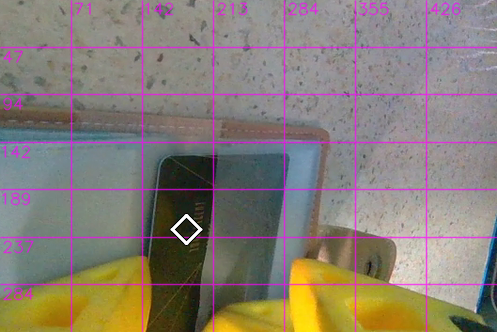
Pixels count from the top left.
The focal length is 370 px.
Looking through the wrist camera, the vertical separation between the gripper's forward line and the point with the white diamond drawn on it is 0.2 in up.
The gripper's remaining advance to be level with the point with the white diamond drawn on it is 0.5 in.
